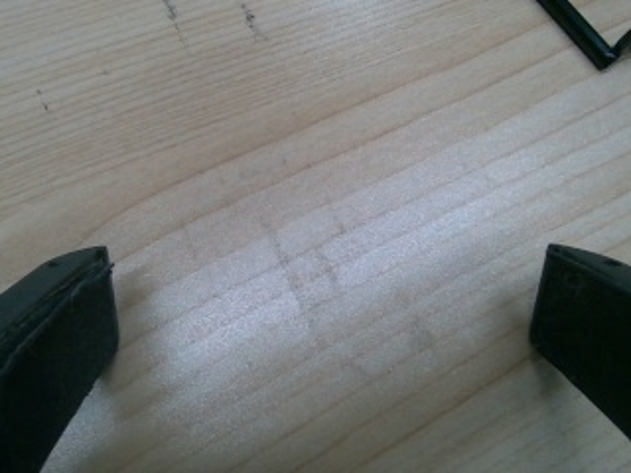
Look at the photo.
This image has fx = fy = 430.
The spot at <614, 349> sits 7.1 cm from the camera.
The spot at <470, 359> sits 10.1 cm from the camera.
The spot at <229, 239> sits 10.7 cm from the camera.
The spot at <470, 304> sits 10.5 cm from the camera.
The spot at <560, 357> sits 8.3 cm from the camera.
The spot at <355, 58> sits 12.7 cm from the camera.
